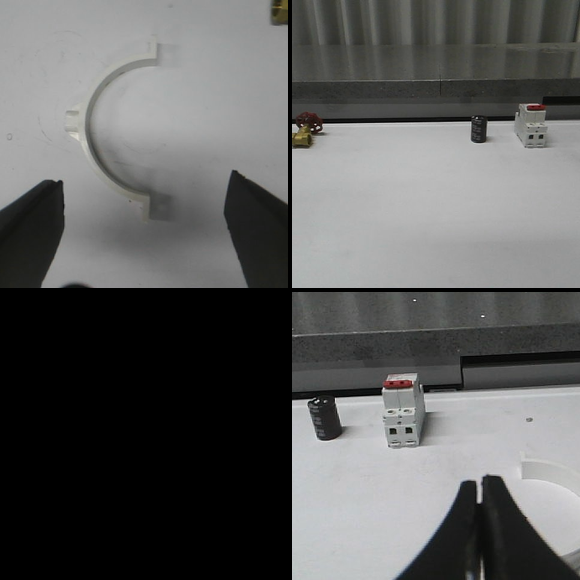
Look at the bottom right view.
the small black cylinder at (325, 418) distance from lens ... 18.9 in.
